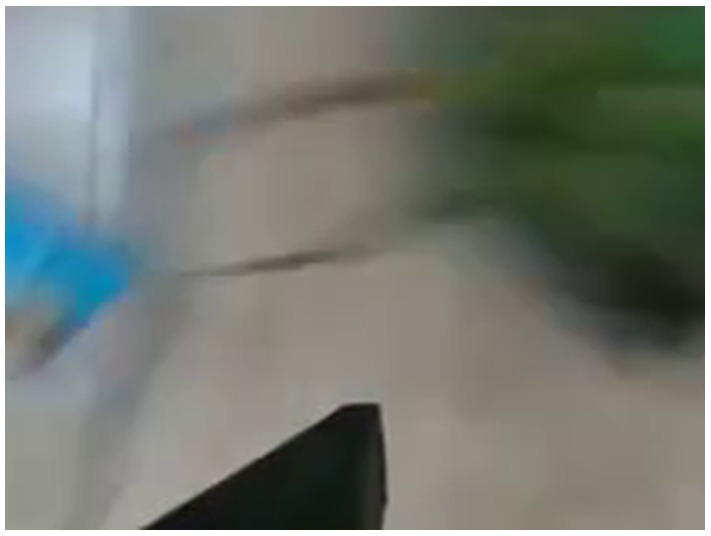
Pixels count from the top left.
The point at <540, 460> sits 35.4 centimetres from the camera.
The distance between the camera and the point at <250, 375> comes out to 34.8 centimetres.
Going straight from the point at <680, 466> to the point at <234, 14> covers 20.9 centimetres.
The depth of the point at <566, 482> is 35.6 centimetres.
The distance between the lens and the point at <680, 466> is 35.4 centimetres.
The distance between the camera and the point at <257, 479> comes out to 8.9 centimetres.
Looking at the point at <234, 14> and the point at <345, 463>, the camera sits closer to the point at <345, 463>.
